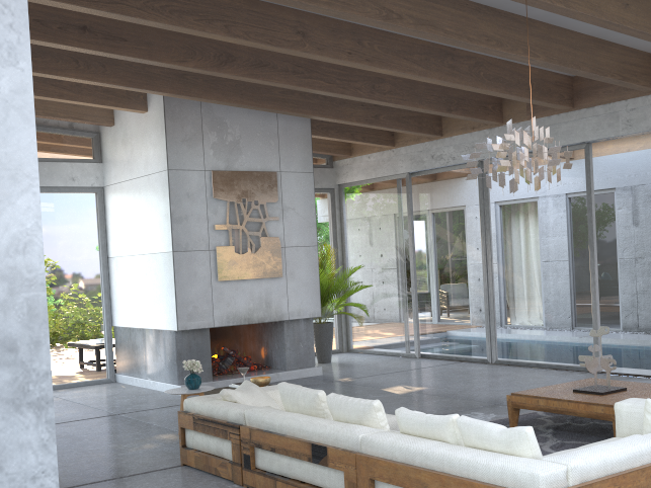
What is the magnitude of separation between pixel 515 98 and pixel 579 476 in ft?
21.9

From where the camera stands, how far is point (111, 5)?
7.41 m

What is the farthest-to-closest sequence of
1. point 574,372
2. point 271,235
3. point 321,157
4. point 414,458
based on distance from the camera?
1. point 321,157
2. point 271,235
3. point 574,372
4. point 414,458

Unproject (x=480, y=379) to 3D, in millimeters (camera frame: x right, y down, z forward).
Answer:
(1844, 1609, 10540)

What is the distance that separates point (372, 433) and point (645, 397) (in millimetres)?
2663

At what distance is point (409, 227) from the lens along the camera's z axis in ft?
43.3

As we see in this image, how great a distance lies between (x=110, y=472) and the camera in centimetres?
681

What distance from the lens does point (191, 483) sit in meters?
6.28

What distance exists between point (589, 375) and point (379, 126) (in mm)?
4178

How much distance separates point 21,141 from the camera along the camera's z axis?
1803 mm

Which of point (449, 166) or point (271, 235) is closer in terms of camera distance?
point (271, 235)

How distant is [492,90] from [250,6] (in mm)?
2985

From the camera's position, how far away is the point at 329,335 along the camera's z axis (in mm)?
13189

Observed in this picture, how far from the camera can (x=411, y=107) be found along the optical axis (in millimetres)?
10629

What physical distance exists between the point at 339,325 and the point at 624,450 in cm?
1047

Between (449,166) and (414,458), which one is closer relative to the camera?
(414,458)

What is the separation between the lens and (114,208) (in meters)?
12.3

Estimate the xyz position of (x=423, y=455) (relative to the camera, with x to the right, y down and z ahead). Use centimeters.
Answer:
(50, 108, 451)

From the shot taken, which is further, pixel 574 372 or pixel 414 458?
pixel 574 372

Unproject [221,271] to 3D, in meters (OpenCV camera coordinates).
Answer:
(-1.27, 0.34, 11.08)

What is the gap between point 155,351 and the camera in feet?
37.4

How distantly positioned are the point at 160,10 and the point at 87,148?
5.25 meters

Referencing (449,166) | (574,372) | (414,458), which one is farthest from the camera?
(449,166)
